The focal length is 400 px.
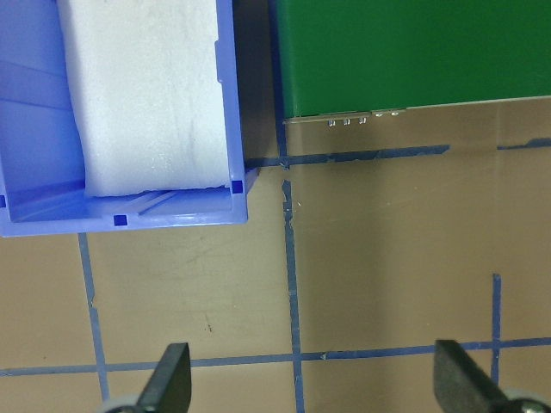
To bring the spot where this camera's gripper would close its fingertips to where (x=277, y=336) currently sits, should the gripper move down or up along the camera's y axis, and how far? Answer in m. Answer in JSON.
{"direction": "down", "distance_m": 0.099}

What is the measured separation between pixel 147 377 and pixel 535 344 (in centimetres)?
47.8

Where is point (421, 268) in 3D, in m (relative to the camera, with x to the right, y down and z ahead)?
(0.168, 0.070, 0.469)

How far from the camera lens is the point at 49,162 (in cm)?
37.6

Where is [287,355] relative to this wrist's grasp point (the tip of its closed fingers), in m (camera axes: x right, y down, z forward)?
(-0.001, 0.124, 0.329)

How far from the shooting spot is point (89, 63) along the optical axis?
402mm

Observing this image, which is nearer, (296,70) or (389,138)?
(296,70)

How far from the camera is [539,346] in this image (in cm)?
48.4

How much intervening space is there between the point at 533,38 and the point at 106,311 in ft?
1.747

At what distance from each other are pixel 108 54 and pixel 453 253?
0.433 m

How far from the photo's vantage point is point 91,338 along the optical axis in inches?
19.27

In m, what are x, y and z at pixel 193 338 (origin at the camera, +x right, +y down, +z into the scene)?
(-0.103, 0.160, 0.488)

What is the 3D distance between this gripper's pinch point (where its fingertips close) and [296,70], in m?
0.272

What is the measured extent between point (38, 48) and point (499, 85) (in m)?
0.424

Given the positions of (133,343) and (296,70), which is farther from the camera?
(133,343)

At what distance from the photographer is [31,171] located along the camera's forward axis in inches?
13.82

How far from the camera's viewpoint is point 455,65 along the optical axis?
14.12 inches

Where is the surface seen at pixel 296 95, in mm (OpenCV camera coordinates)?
(17, -103, 365)

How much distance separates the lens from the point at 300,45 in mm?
358

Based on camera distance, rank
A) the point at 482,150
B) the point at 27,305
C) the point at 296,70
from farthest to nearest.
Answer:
the point at 27,305
the point at 482,150
the point at 296,70

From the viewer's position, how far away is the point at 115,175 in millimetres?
420

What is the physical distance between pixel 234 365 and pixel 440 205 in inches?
12.29

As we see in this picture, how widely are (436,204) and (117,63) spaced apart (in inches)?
14.73

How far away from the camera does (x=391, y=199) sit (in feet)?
1.494

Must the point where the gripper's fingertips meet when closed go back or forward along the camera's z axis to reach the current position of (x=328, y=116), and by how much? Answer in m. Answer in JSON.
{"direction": "forward", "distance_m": 0.207}

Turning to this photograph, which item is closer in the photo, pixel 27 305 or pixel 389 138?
pixel 389 138

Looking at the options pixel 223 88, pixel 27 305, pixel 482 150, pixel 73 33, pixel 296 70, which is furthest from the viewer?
pixel 27 305
